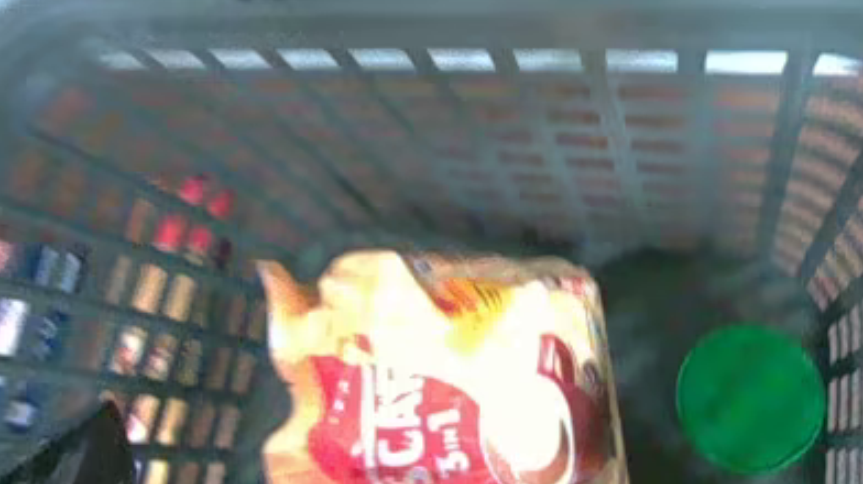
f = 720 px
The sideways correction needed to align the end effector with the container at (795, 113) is eleven centimetres to the right.
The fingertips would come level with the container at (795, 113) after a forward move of nineteen centimetres.
